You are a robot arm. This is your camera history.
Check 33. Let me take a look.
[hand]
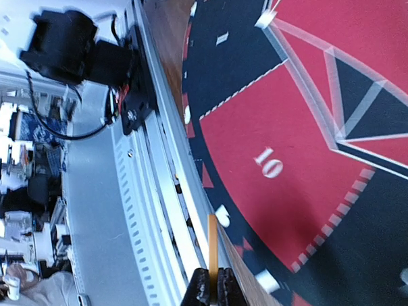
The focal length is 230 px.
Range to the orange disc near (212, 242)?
I'd estimate 9.7 centimetres.
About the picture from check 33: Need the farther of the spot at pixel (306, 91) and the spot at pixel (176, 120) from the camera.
The spot at pixel (176, 120) lies farther out.
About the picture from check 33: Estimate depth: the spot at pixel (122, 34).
It's about 38.3 centimetres away.
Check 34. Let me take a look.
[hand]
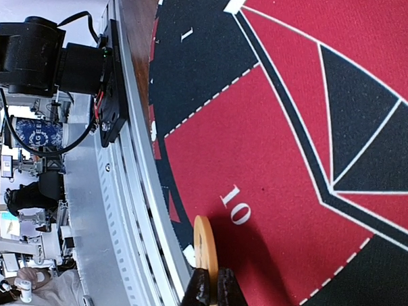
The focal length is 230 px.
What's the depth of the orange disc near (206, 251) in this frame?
About 9.4 centimetres.
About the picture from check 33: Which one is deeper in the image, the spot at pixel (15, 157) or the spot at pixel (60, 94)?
The more distant is the spot at pixel (15, 157).
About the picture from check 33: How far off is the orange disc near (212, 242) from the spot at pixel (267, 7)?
About 17.2 centimetres.
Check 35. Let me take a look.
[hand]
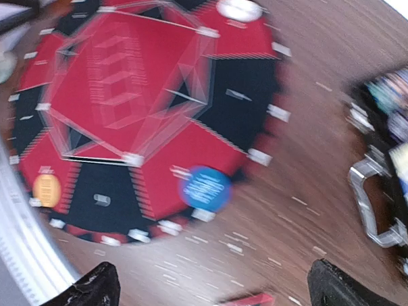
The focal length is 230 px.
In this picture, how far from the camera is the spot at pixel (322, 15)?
It's roughly 28.7 centimetres from the lens.
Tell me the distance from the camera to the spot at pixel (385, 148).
Its depth is about 20.7 centimetres.
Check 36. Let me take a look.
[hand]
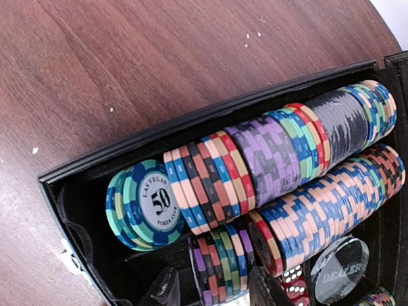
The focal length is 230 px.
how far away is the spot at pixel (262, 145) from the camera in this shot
I'd say 9.0 centimetres.
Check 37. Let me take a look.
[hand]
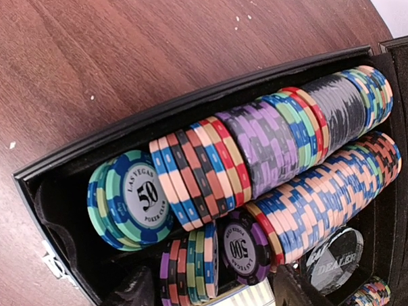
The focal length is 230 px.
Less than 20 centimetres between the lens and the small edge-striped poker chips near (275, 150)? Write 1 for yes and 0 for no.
1
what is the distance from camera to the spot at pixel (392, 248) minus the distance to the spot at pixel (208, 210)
5.3 centimetres behind.
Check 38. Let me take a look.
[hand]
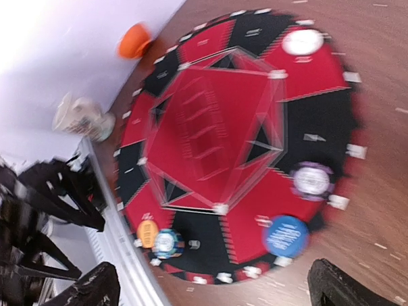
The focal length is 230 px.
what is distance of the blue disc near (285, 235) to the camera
Its depth is about 23.5 centimetres.
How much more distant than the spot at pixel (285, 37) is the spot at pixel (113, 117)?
The spot at pixel (113, 117) sits 25.6 centimetres further back.
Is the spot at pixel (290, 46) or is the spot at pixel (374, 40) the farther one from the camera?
The spot at pixel (290, 46), by depth.
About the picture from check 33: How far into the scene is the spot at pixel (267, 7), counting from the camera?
15.3 centimetres from the camera.
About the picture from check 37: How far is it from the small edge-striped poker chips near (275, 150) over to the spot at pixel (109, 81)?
approx 8.5 centimetres
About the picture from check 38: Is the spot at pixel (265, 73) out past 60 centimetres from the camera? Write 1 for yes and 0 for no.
0
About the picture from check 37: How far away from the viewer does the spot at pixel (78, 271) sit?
About 7.3 centimetres.
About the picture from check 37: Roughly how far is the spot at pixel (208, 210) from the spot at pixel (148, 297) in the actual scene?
Around 5.3 centimetres, point to point.
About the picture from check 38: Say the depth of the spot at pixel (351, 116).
I'd say 22.6 centimetres.
